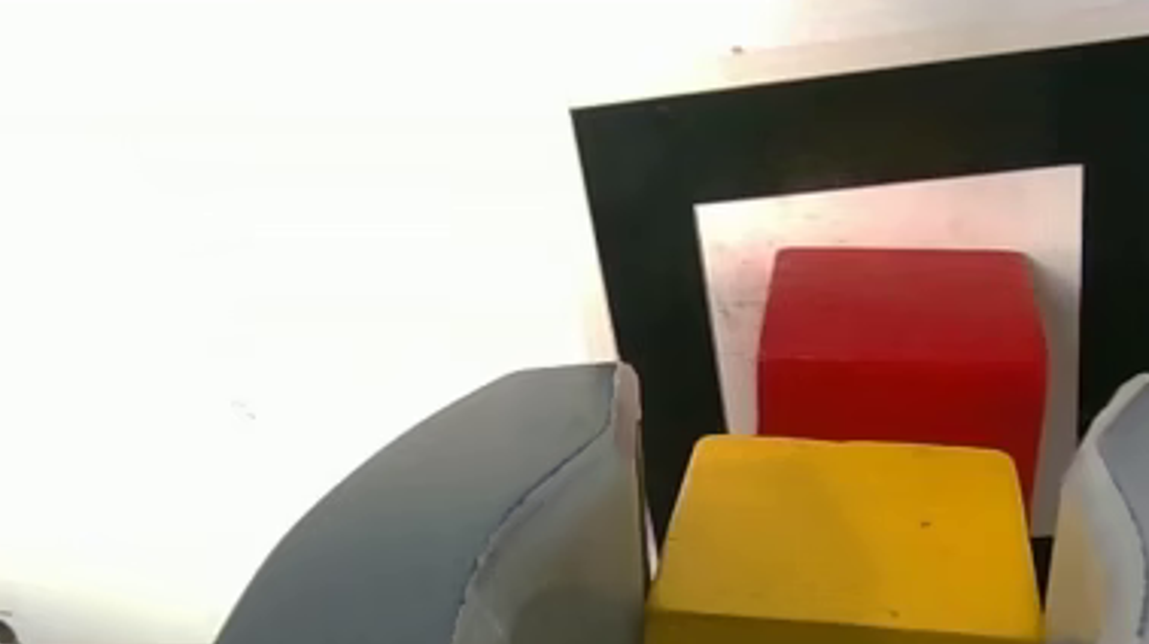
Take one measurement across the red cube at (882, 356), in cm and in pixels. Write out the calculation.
Actual size ≈ 4.0 cm
Edge pixels: (760, 339), (1046, 380)
Size in pixels = √((1046 - 760)² + (380 - 339)²) = 289 px
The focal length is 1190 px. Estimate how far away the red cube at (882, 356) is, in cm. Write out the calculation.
Distance = focal length × actual size / size in pixels = 1190 × 4.0 / 289 = 16.5 cm
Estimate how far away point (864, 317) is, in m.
0.17
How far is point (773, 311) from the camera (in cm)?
18.0
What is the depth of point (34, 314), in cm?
23.1
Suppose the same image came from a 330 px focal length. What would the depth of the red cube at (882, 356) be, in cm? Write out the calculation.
Distance = focal length × actual size / size in pixels = 330 × 4.0 / 289 = 4.6 cm
